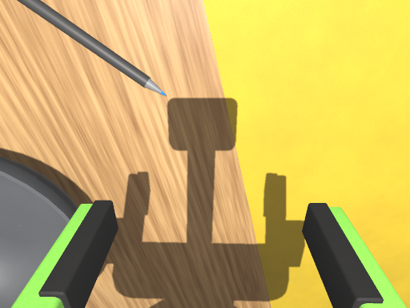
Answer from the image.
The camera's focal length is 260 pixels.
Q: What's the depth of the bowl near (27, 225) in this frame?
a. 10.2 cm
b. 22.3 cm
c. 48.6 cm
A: b.
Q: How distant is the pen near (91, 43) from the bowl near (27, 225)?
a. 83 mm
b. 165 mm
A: b.
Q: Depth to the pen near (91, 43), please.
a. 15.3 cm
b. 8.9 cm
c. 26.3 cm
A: a.
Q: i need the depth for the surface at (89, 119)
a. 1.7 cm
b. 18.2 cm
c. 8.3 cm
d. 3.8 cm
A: b.
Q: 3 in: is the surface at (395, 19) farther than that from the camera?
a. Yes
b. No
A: a.
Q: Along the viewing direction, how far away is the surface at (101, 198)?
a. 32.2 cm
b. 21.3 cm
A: b.
